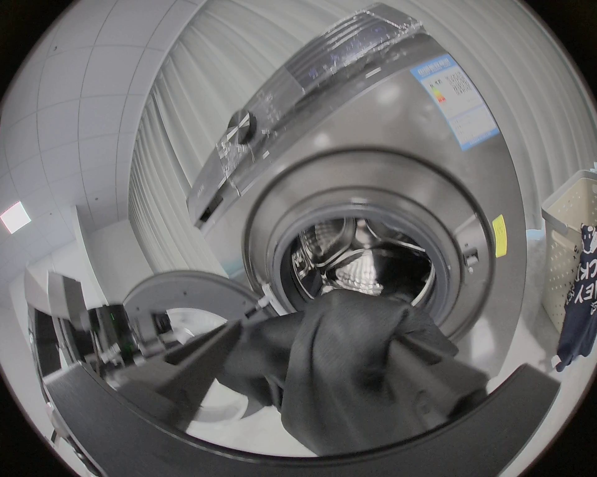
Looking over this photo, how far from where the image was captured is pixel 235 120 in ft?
0.69

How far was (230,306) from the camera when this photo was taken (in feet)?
1.02

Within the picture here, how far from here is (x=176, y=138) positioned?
1.02m

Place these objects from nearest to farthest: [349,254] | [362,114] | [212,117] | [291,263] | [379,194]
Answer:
[362,114] → [379,194] → [291,263] → [349,254] → [212,117]

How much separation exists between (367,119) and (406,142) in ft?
0.17

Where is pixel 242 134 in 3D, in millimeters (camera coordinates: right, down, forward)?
(-83, -153, 208)

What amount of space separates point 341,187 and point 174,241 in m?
2.03

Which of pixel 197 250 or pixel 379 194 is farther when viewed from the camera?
pixel 197 250

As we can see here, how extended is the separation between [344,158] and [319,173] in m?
0.04

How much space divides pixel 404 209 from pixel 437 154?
3.05 inches

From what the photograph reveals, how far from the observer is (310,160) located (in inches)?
8.07

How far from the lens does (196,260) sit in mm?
1456

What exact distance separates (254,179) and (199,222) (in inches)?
8.60

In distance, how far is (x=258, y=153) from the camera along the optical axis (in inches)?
8.88

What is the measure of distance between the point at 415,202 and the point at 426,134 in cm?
8.2

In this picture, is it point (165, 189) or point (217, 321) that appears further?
point (165, 189)

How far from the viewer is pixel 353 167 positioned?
7.47 inches

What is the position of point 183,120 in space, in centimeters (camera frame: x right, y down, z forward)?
(-91.6, -93.3, 92.8)

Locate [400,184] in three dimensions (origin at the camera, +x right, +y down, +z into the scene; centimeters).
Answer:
(12.3, -6.5, 17.2)

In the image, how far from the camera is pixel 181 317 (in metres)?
0.27

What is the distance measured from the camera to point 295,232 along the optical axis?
260 millimetres

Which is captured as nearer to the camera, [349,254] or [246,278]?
[246,278]

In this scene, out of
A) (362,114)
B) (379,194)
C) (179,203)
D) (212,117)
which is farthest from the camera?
(179,203)
